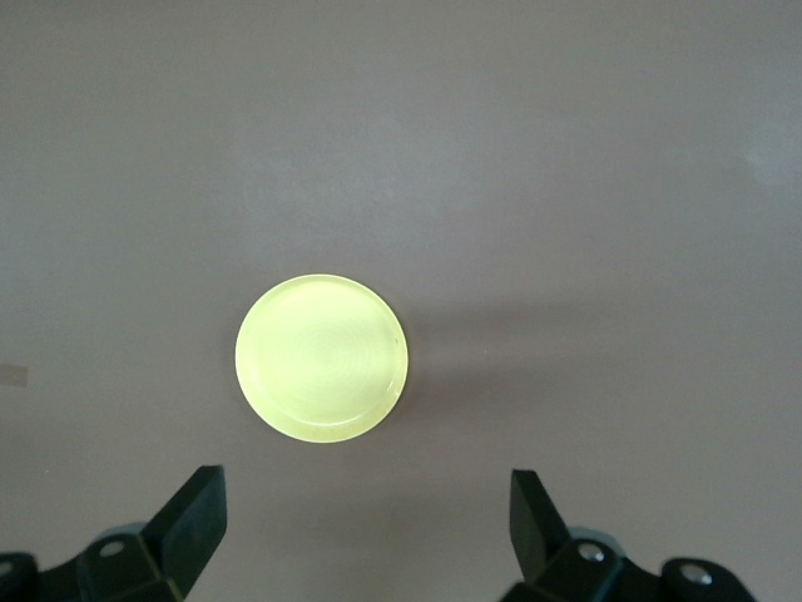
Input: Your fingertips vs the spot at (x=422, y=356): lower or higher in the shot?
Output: Lower.
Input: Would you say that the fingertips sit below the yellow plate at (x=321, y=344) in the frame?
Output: Yes.
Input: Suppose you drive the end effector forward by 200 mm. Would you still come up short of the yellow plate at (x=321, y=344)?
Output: Yes.
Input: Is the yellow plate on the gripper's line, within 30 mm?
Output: No.
